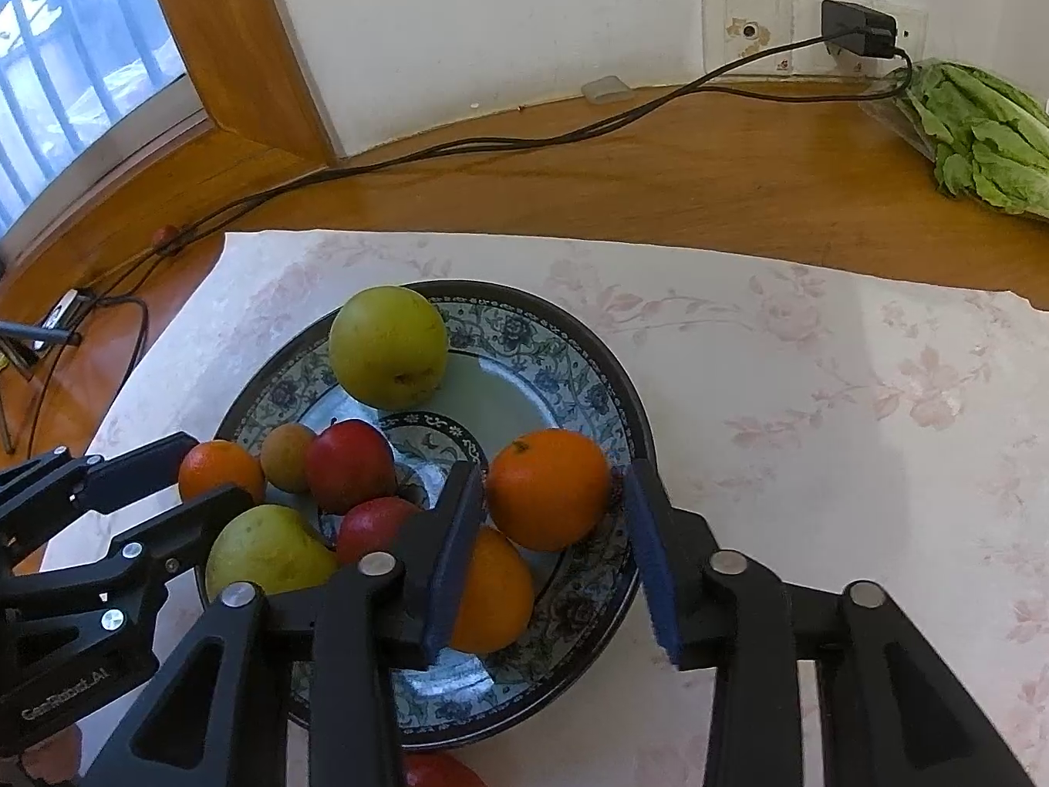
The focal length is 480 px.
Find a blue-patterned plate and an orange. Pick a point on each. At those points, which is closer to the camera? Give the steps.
Blue-patterned plate: at (527, 367), depth ≈ 17.7 cm
Orange: at (548, 482), depth ≈ 11.9 cm
Depths: 11.9 < 17.7
Answer: orange
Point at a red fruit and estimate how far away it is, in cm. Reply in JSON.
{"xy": [347, 458], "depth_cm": 13.5}
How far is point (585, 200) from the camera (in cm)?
26.7
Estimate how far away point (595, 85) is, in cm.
35.4
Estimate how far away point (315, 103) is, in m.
0.32
